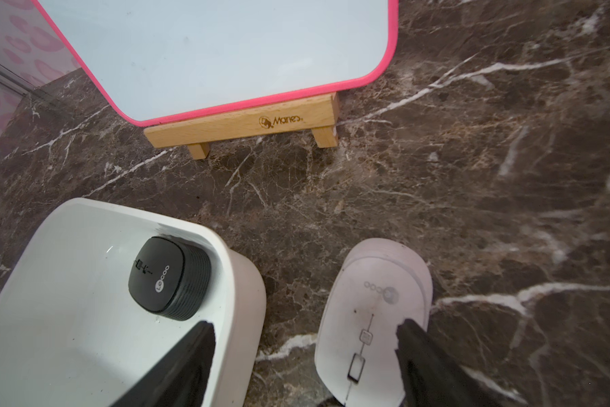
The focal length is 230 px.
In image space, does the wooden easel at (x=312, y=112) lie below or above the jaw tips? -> Above.
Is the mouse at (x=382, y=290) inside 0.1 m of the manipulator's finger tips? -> Yes.
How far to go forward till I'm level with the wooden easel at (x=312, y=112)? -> 116 mm.
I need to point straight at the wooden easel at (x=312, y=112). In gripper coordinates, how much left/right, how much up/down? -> Right 6 mm, up 69 mm.
